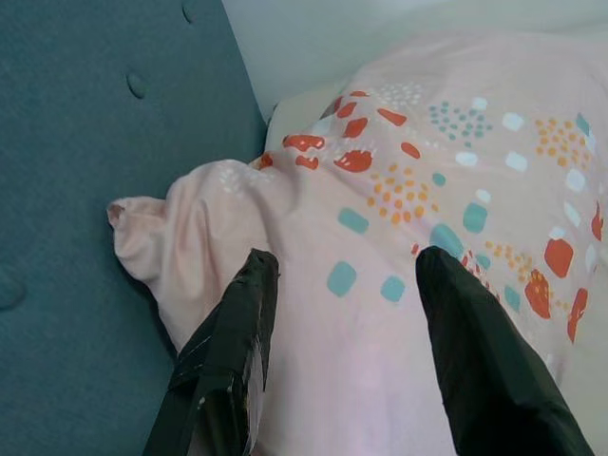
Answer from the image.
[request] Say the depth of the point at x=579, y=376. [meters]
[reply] 0.360 meters
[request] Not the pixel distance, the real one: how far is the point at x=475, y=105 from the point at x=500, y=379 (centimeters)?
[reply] 38.1 centimeters
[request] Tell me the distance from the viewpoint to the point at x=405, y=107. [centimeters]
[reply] 39.6 centimeters
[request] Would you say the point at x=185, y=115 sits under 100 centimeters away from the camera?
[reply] Yes
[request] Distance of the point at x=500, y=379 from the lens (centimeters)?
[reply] 6.4 centimeters
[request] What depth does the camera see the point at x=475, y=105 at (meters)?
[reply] 0.388 meters
